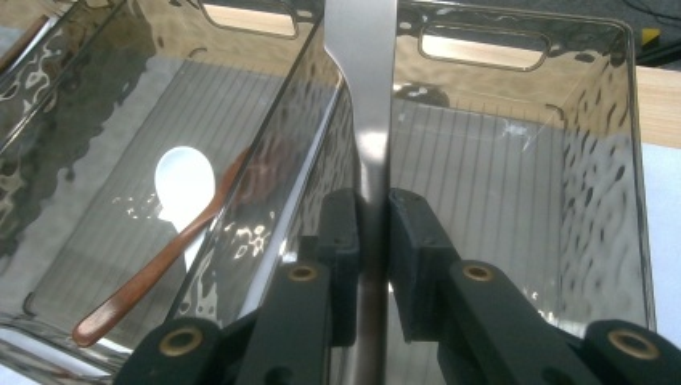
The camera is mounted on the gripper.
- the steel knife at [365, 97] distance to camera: 83 mm
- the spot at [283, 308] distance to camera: 58 mm
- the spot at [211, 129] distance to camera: 287 mm
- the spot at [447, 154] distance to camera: 259 mm
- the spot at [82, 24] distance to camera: 263 mm
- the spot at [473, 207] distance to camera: 240 mm
